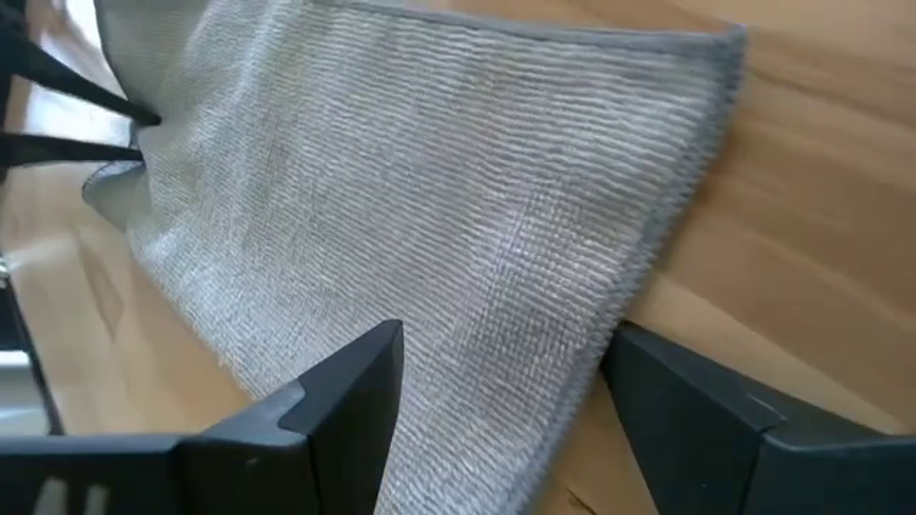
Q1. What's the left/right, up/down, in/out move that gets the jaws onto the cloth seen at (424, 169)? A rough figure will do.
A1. 0.02m to the left, 0.03m up and 0.04m forward to reach the cloth.

